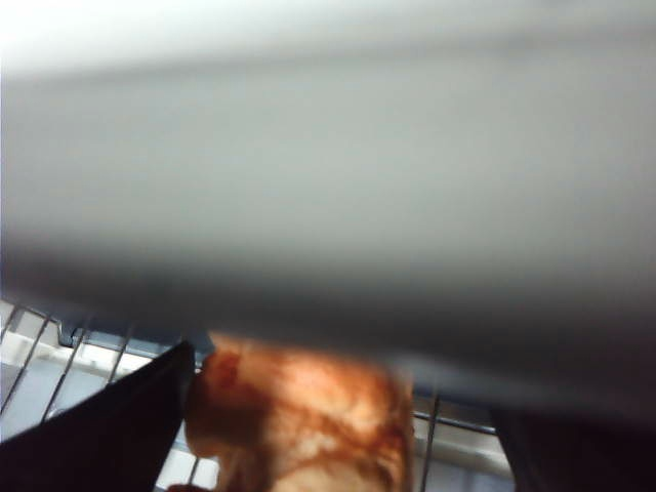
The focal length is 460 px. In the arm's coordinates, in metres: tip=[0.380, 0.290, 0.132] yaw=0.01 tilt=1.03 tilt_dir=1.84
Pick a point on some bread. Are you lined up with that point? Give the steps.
Bread: at (308, 420)
Spot straight below the gripper: (351, 365)
Offset right in the image ≈ 0.001 m
Offset up in the image ≈ -0.021 m
Image right, in the arm's axes = (cos(yaw), sin(yaw)) = (cos(0.01), sin(0.01)) = (1.000, 0.010)
Image up, in the arm's axes = (-sin(yaw), cos(yaw)) = (-0.010, 1.000)
Move = offset right × image right + offset up × image up = 0.001 × (1.000, 0.010) + (-0.021) × (-0.010, 1.000) = (0.001, -0.021) m
New position = tip + move = (0.380, 0.290) + (0.001, -0.021) = (0.381, 0.269) m
Length of the move = √(0.001² + (-0.021)²) = 0.021 m
Lined up (within 0.02 m)? 0.021 ≥ 0.02, so no
